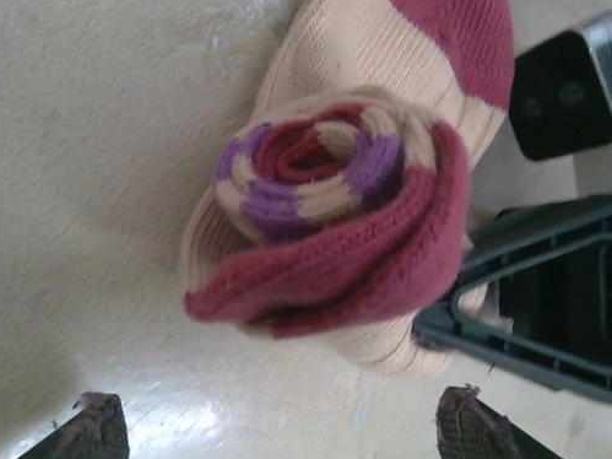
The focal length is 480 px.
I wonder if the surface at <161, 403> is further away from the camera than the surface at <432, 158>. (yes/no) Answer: yes
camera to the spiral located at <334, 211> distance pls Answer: Close to 86 millimetres.
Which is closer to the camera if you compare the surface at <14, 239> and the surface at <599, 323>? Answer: Pretty sure it's the surface at <14, 239>.
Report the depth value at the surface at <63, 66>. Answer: 96 millimetres.
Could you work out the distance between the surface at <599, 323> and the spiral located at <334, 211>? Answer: Somewhere around 110 millimetres.
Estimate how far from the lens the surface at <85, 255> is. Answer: That's 101 millimetres.
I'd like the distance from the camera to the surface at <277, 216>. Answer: The camera is 88 millimetres from the surface at <277, 216>.
